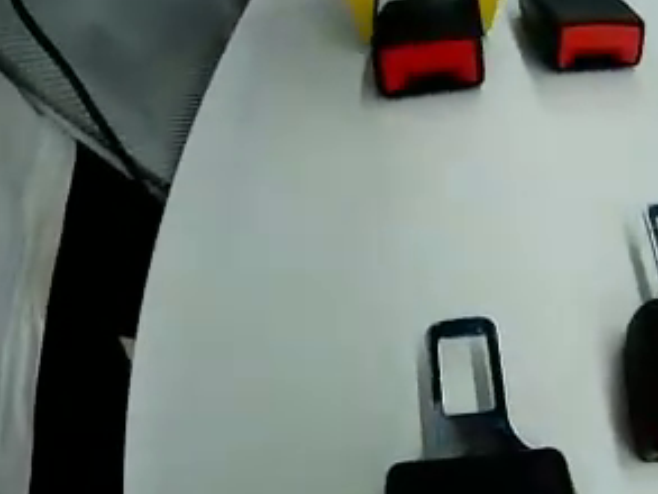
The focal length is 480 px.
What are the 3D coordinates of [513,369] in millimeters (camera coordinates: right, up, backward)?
(56, -37, -135)

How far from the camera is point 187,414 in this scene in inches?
6.23

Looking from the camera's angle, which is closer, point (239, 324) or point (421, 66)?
point (239, 324)

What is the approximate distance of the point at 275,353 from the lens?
16.2 cm

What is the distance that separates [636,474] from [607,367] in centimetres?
3.6

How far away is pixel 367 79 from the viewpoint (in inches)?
9.51

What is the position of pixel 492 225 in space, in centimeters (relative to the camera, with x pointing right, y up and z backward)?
(5.9, 0.9, -16.7)

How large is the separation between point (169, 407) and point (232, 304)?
0.148ft

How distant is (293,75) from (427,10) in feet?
0.274

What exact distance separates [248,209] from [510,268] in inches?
4.43

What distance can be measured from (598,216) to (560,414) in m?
0.080

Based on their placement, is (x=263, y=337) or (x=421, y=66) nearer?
(x=263, y=337)

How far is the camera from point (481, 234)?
0.166 meters

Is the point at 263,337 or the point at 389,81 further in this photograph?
the point at 389,81

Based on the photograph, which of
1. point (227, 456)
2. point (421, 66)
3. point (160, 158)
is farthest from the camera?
point (160, 158)

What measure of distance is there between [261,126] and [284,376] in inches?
5.33

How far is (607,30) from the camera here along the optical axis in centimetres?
18.8

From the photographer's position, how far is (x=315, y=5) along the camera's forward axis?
0.317m

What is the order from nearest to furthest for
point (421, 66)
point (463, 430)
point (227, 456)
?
1. point (463, 430)
2. point (227, 456)
3. point (421, 66)

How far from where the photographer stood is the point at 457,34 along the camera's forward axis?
0.196m

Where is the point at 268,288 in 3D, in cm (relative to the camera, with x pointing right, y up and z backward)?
(-2.3, -1.5, -17.9)

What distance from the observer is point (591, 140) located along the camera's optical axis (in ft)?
0.595

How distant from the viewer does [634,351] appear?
0.374 ft
